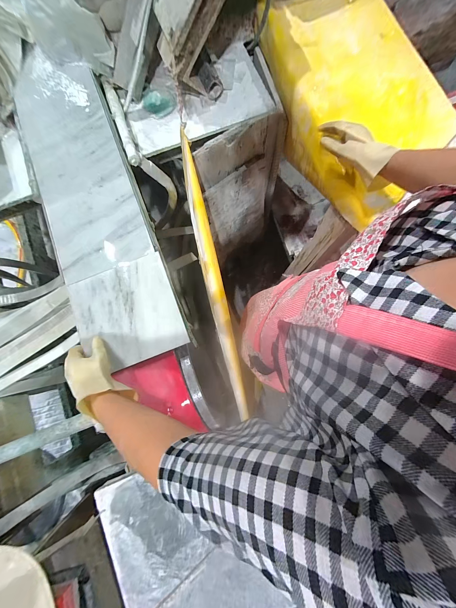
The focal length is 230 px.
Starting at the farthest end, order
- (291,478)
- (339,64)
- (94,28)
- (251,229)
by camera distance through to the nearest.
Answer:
(251,229), (339,64), (94,28), (291,478)

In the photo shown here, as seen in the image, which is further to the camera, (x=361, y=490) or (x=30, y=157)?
(x=30, y=157)

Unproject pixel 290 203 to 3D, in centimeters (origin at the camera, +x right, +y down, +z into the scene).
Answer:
(28.4, -45.3, 103.7)

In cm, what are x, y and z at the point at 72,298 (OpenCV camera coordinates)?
(-32.1, -1.0, 47.5)

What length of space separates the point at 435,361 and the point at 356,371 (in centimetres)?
5.0

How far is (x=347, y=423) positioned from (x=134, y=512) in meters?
0.580

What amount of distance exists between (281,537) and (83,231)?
23.28 inches

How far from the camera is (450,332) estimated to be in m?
0.123

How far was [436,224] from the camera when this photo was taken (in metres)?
0.194

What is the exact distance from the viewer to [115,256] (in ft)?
1.593

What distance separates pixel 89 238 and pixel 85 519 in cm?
95.8

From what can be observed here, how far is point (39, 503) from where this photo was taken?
2.274ft

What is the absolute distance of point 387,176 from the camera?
1.366ft

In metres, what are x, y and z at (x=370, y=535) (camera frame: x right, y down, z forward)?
(0.064, 0.104, 0.103)

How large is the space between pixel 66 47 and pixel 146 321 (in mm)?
698

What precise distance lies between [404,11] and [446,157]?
1.634m

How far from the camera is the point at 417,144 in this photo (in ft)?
1.768

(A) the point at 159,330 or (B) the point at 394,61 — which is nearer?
(A) the point at 159,330

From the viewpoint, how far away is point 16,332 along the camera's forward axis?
72.5 centimetres

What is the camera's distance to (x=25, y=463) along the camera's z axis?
2.519 ft

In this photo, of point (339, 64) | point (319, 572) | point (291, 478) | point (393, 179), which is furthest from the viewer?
point (339, 64)

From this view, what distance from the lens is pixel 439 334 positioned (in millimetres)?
125

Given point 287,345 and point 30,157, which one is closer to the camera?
point 287,345
